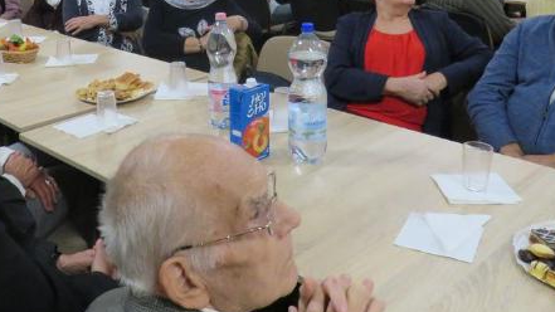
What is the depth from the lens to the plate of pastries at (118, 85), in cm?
263.2
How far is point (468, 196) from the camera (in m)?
1.71
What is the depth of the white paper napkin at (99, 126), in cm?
233.6
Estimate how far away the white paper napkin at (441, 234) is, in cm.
151.3
